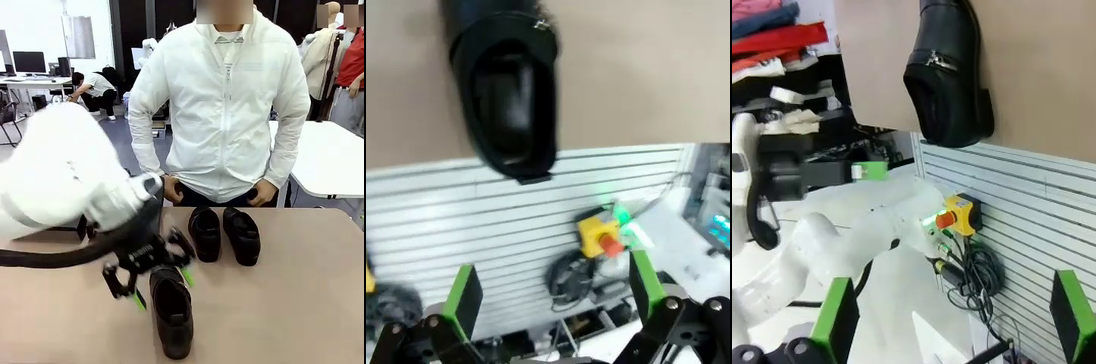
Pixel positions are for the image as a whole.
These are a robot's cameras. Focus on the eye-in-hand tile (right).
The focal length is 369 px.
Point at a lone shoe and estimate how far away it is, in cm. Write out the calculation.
Position in the image: (948, 58)
Edges: (907, 64), (980, 52)
Apparent size = sqrt((980 - 907)^2 + (64 - 52)^2) = 74 px
Real size ≈ 10.5 cm
Distance from the camera = focal length * real size / apparent size = 369 * 10.5 / 74 = 52.4 cm
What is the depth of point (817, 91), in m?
2.05
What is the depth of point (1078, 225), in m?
0.63
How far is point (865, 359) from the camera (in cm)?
137.0
